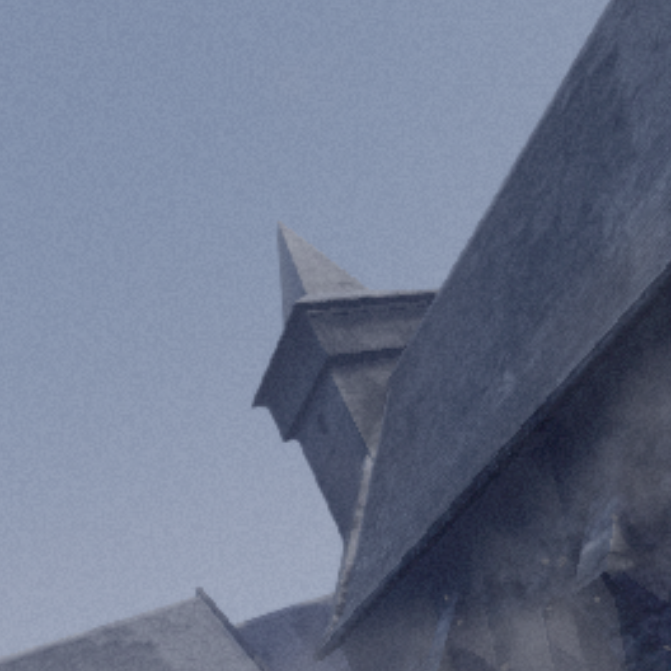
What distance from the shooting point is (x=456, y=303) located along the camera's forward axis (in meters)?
17.2

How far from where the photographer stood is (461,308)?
1661 cm

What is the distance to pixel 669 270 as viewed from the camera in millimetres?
8337

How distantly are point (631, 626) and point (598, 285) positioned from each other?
13.7ft

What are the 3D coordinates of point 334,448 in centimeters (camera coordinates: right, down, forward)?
(0, 305, 2096)

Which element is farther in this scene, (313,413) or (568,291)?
(313,413)

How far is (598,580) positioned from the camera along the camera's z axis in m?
8.58

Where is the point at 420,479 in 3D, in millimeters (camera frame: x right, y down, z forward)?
(1591, 2717, 14744)

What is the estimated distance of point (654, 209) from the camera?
9.54 meters

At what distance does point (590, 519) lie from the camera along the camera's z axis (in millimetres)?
9664

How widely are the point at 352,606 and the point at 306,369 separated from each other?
7390 mm

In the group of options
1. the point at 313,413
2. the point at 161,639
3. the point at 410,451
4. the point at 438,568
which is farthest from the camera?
the point at 161,639

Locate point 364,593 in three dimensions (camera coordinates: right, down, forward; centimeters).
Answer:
(57, 495, 1491)

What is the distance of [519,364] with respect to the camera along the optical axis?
470 inches

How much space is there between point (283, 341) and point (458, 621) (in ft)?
35.9

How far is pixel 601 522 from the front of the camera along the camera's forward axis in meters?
9.33

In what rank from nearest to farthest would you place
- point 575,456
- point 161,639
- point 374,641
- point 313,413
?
point 575,456
point 374,641
point 313,413
point 161,639

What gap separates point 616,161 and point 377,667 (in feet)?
33.3

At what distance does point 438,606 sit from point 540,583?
2.73 meters

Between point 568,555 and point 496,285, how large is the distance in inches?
223

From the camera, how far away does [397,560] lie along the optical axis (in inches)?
526

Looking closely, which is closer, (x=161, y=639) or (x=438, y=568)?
(x=438, y=568)
